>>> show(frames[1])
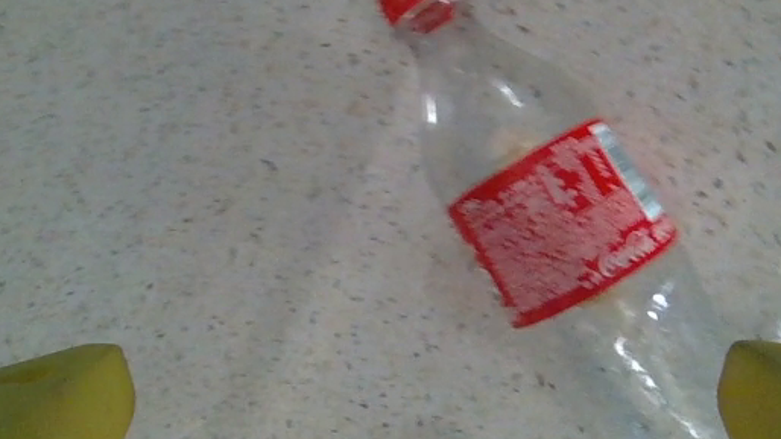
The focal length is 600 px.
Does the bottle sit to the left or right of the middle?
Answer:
right
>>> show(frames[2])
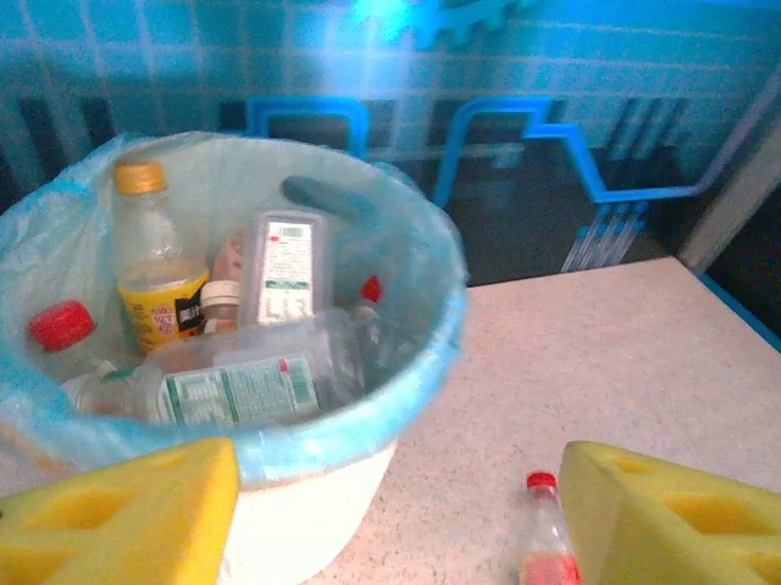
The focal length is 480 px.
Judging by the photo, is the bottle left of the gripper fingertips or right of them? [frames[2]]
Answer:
left
